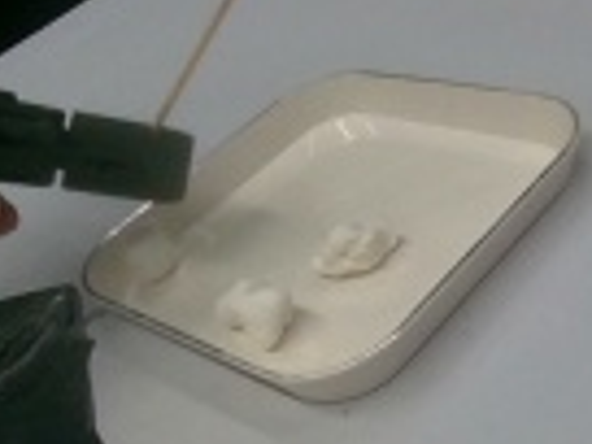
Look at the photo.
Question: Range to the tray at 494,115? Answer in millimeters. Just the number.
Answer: 361

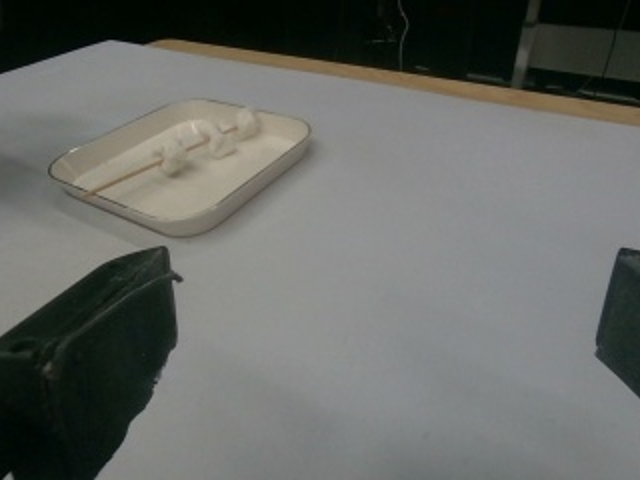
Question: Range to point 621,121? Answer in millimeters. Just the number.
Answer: 376

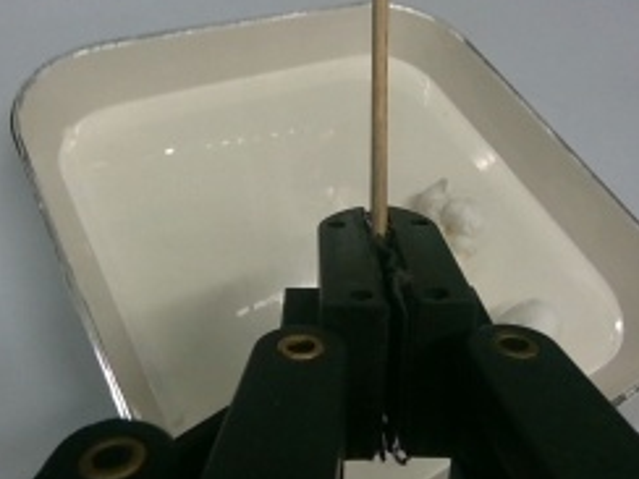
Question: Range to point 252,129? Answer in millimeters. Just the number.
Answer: 181

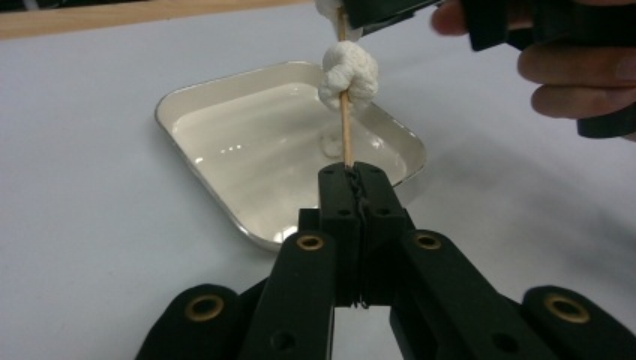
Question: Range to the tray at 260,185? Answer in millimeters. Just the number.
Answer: 209

